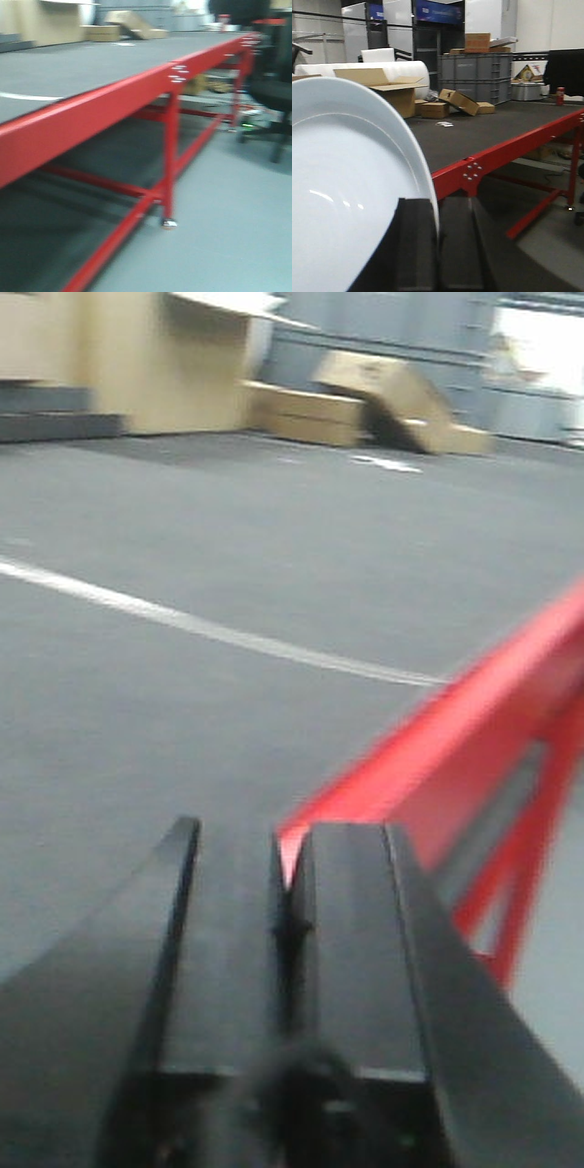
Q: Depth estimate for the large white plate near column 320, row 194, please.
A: around 181mm
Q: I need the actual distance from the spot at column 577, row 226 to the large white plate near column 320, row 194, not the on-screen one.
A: around 2223mm
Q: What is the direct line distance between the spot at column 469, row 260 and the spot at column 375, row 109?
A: around 107mm
